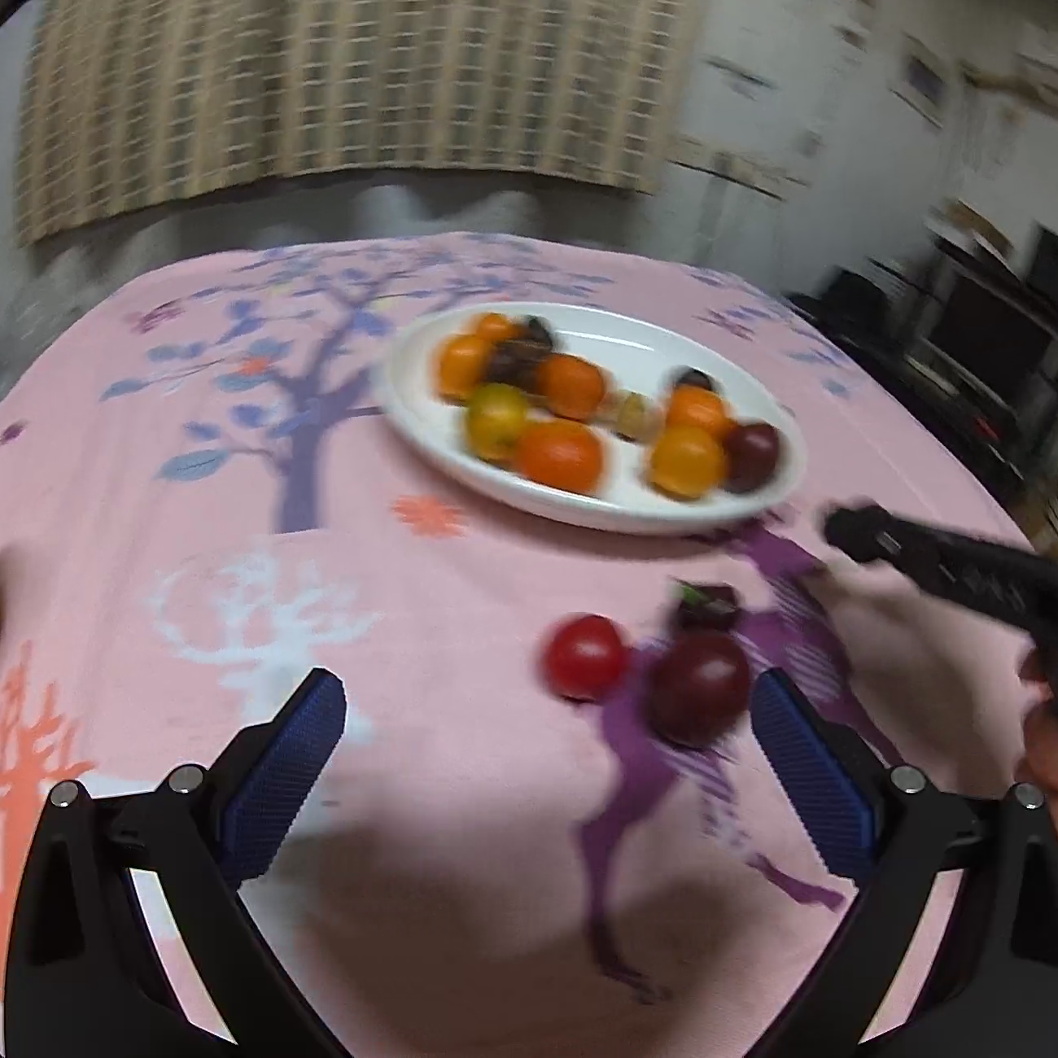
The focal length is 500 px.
Prompt: Tell me the width of the cherry tomato seen at [583, 662] in the real world. I need it in millimeters. Reply in plain English.
Response: Around 29 millimeters across.

Prompt: From the camera's point of view, which is nearer: the cherry tomato seen at [583, 662] or the white plate? Reply in plain English.
Response: Should be the cherry tomato.

